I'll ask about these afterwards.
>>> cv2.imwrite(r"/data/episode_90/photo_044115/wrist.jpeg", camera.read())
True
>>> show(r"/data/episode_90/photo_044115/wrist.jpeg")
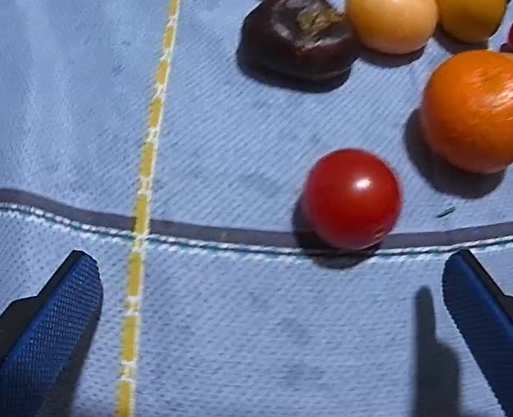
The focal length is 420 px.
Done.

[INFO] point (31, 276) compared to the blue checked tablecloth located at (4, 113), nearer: point (31, 276)
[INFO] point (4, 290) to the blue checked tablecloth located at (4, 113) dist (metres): 0.075
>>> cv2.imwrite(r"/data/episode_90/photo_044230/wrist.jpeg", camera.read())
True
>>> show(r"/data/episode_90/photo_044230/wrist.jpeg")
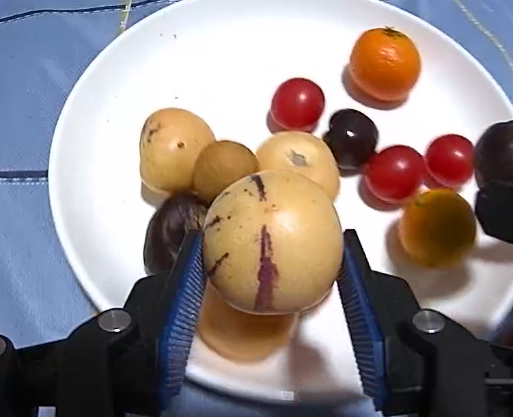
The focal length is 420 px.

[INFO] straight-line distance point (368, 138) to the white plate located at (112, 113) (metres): 0.140
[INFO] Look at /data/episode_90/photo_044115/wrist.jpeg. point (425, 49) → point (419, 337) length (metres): 0.127
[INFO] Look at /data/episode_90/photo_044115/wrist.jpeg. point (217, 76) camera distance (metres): 0.161
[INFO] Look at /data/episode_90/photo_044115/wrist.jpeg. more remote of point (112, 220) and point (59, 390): point (112, 220)
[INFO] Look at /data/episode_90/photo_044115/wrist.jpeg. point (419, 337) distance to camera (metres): 0.122
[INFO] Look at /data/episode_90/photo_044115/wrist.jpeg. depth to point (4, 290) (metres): 0.122
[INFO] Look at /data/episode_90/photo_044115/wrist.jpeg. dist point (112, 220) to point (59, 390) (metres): 0.060
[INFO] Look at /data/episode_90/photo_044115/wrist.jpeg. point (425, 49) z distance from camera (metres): 0.172
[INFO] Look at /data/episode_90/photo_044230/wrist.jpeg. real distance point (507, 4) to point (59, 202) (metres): 0.421
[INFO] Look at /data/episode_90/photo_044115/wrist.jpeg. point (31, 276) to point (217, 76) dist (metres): 0.103
